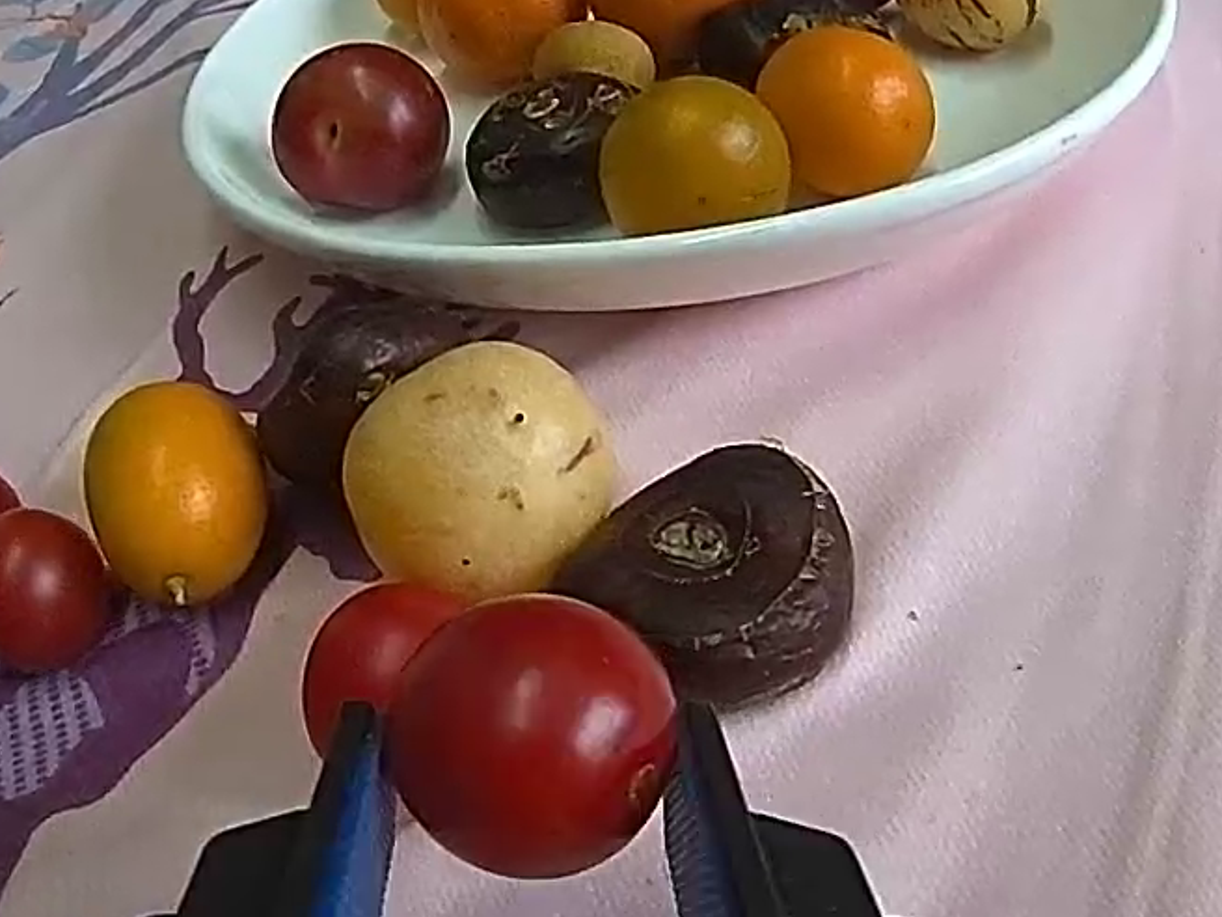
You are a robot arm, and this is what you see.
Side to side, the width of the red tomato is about 1.1 inches.
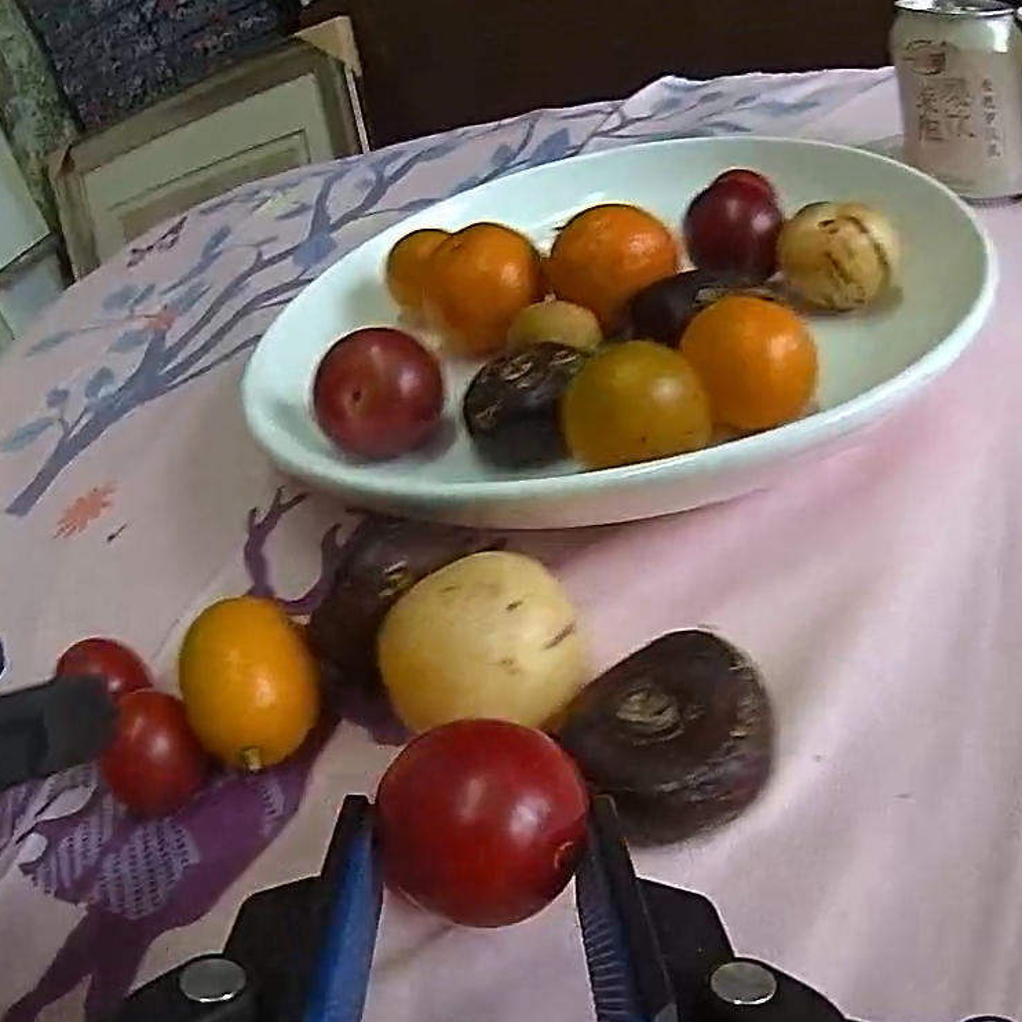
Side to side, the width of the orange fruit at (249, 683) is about 1.3 inches.
